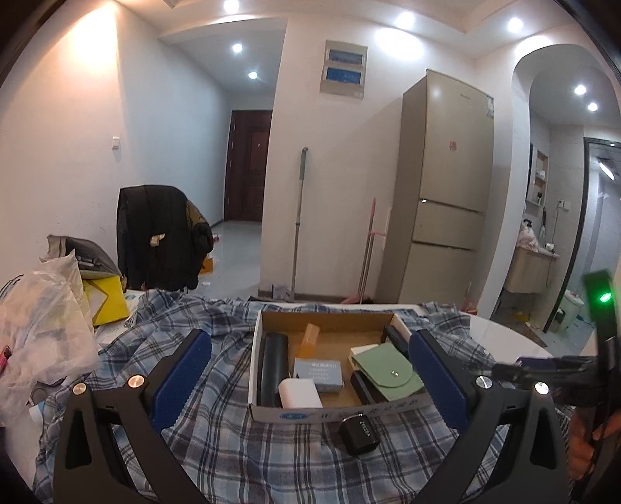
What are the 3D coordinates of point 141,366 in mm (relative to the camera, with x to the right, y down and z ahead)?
(-215, 134, 226)

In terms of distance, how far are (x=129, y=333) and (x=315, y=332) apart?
0.966ft

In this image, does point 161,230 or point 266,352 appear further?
point 161,230

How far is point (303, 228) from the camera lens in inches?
69.08

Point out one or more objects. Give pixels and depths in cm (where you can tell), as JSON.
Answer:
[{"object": "fridge", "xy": [446, 186], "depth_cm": 117.0}, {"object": "plastic bag", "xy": [35, 330]}, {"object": "cardboard box", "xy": [254, 365], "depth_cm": 27.1}, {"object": "black box", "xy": [358, 430], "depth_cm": 20.0}, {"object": "black jacket", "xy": [155, 236], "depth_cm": 121.1}]

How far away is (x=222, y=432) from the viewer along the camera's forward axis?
19.6 centimetres

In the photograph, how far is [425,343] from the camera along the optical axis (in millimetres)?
93

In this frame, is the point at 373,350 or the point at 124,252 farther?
the point at 124,252

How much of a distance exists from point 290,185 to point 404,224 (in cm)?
83.7

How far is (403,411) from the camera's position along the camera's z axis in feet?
0.819

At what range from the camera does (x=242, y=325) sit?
38.5 cm

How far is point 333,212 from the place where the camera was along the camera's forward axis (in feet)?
5.633

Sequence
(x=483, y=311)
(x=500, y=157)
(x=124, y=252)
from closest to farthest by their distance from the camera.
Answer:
(x=124, y=252)
(x=500, y=157)
(x=483, y=311)

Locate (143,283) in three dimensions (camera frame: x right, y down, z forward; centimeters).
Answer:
(-110.9, 14.7, 129.7)

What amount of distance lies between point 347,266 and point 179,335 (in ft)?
5.306

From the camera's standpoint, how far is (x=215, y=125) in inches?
125.77

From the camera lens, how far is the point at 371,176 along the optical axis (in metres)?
1.628

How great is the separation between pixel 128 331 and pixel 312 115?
1.697 m
